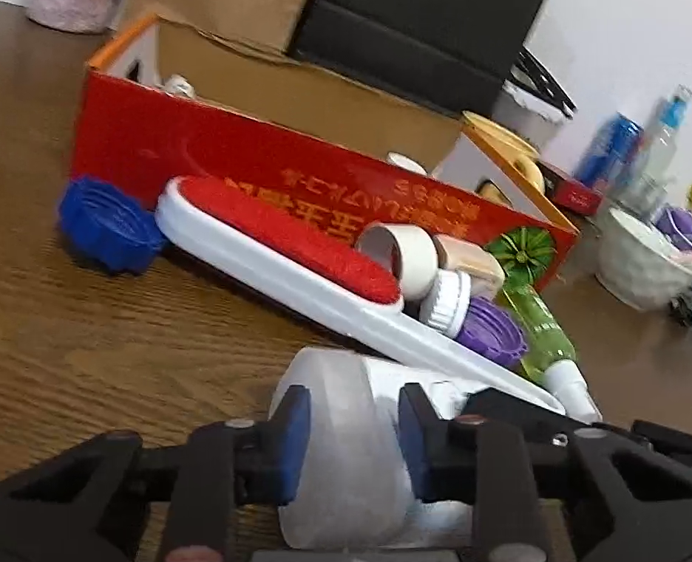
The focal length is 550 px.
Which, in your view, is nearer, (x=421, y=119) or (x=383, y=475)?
(x=383, y=475)

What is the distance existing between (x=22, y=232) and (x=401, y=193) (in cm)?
20.8

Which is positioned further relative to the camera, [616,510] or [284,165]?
[284,165]

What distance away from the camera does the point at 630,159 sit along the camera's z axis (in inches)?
30.23

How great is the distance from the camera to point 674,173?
85.6 centimetres

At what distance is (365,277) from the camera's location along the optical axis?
0.896 feet

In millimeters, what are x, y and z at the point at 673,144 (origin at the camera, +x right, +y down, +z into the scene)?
(539, -222, 775)

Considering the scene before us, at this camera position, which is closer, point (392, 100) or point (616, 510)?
point (616, 510)

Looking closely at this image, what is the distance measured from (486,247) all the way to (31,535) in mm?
325

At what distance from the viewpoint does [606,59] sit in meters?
0.74

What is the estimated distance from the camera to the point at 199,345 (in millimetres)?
229

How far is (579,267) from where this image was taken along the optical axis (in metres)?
0.55

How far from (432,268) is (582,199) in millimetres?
554

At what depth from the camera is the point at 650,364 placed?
0.42m

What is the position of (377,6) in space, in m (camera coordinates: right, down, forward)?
(0.034, -0.309, 0.568)

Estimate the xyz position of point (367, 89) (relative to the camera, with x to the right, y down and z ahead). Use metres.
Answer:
(0.020, -0.180, 0.500)

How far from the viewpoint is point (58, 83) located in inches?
15.80

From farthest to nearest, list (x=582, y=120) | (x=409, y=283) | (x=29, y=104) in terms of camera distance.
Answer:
(x=582, y=120) > (x=29, y=104) > (x=409, y=283)

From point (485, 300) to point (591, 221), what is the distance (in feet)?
1.72

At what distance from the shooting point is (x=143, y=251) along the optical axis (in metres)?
0.24

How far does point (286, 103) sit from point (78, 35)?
28.6 centimetres

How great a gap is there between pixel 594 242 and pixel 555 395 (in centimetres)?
45.4

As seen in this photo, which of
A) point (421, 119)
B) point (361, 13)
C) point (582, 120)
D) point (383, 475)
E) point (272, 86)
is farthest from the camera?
point (582, 120)
